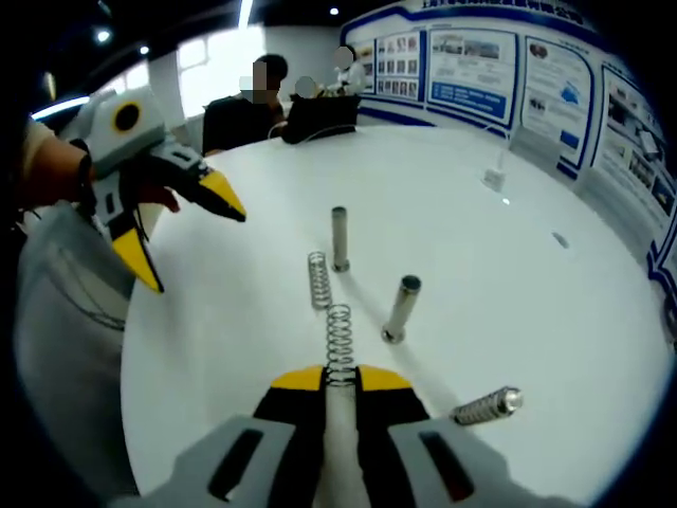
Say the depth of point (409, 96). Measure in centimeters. Its depth is about 233.3 cm.
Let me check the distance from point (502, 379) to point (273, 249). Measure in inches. About 9.3 in, straight-line.
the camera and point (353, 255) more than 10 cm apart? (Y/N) Y
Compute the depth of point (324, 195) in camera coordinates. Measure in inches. Its depth is about 11.6 in.
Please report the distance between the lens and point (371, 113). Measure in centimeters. Maybe 329.1 cm.
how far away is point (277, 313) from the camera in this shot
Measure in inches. I'd say 6.4 in.
